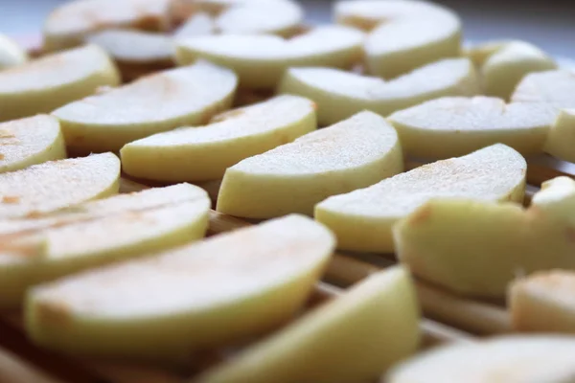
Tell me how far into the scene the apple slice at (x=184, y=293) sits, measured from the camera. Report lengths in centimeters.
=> 22.6 cm.
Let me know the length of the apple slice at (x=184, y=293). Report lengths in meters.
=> 0.063 m.
